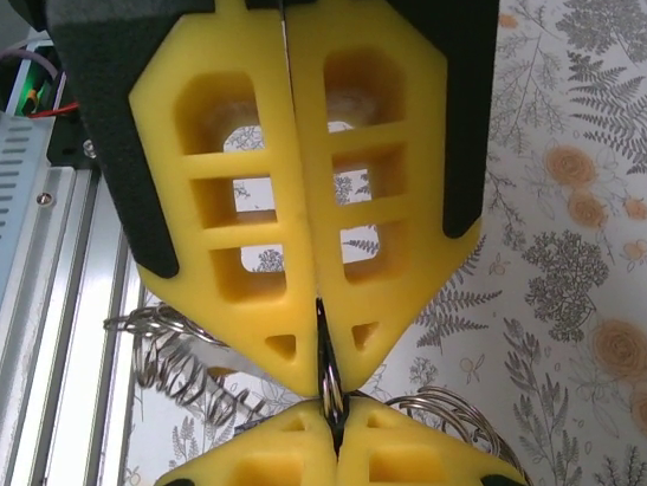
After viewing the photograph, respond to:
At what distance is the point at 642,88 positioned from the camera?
40.6 cm

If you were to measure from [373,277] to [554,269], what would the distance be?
29.0 centimetres

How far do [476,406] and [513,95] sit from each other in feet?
0.879

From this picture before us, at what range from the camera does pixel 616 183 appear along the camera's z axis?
1.164 ft

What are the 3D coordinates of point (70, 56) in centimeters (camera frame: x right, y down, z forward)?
(-3.0, -2.2, 5.4)

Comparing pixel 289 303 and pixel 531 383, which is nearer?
pixel 289 303

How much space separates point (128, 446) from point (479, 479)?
10.02 inches

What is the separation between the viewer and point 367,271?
75 mm

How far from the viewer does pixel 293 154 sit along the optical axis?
0.061 metres

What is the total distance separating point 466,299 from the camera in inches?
12.10

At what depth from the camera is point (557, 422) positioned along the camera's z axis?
27.1cm

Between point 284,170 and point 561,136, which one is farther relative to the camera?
point 561,136

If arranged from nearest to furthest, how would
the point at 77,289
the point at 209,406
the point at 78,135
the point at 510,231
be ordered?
the point at 209,406 < the point at 77,289 < the point at 510,231 < the point at 78,135

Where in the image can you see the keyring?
[327, 380]

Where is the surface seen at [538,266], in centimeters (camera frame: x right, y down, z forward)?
(15.1, 1.7, 32.0)

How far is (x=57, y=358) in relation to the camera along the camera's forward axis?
285mm

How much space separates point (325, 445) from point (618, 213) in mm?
354

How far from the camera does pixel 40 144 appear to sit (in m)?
0.361
